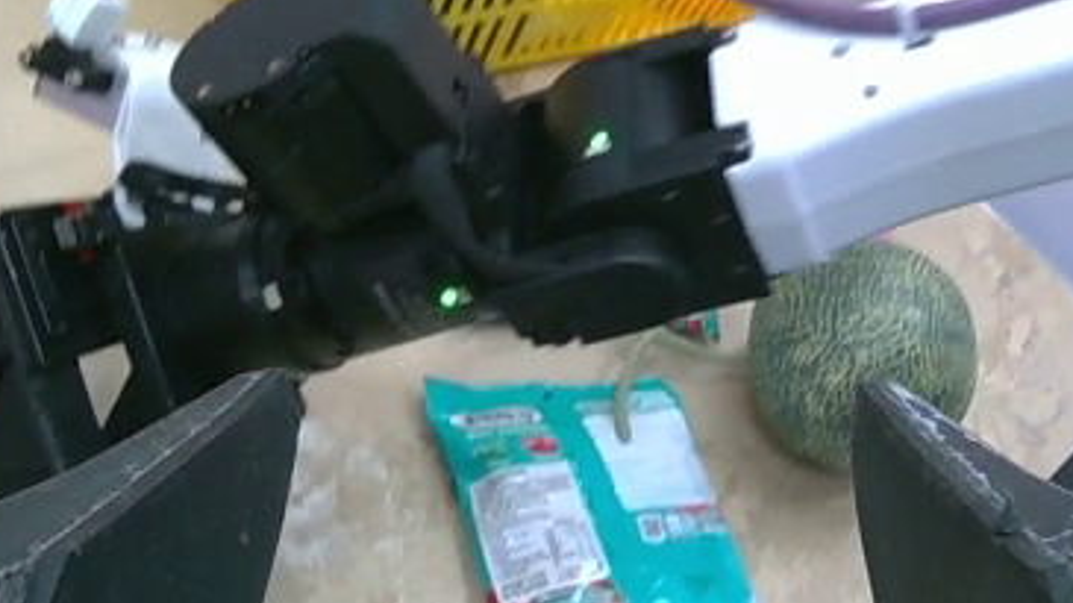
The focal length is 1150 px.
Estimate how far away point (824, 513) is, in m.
0.599
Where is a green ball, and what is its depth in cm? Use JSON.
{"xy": [871, 313], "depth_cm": 54.4}
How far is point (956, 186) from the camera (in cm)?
32.2
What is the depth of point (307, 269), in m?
0.348
